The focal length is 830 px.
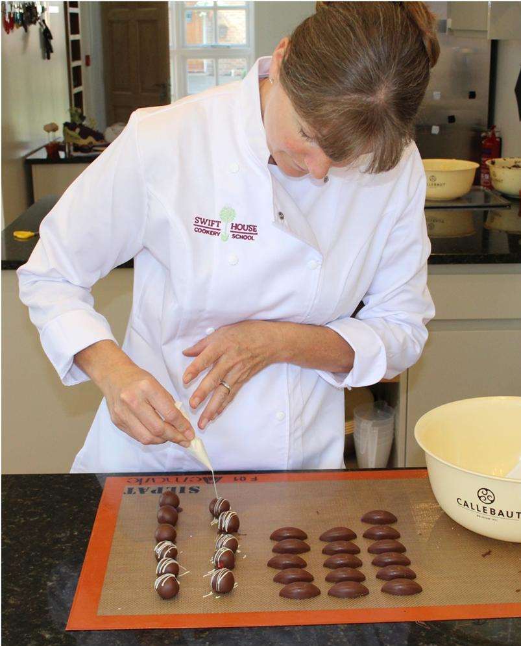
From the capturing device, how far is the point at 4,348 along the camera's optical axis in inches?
85.0

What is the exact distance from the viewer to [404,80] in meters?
0.94

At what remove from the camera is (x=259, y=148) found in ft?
3.87

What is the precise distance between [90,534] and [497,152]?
2.88 m

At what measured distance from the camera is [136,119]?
1211 millimetres

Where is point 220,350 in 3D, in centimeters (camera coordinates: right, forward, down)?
(-6, 116, 4)

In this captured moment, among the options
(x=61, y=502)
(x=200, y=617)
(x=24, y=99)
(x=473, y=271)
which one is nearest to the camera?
(x=200, y=617)

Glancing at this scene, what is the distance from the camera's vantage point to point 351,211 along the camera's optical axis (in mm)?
1266

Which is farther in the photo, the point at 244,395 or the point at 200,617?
the point at 244,395

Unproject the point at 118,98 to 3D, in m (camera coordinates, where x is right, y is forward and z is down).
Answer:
(-1.25, 7.31, -1.97)

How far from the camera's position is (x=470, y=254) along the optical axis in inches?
84.6

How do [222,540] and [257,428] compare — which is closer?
[222,540]

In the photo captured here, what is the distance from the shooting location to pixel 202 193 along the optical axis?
47.9 inches

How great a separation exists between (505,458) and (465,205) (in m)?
1.60

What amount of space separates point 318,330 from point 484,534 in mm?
380

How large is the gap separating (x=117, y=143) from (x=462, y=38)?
9.99 feet

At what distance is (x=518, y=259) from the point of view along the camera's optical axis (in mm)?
2168

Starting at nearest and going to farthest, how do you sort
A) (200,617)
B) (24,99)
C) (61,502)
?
(200,617) → (61,502) → (24,99)

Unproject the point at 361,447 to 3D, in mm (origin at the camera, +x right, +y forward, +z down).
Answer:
(282, 2330, 349)

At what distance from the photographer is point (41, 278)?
1.22m

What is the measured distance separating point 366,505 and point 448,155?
10.5 ft

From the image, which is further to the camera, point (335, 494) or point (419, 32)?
point (335, 494)

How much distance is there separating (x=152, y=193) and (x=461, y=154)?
3106 mm
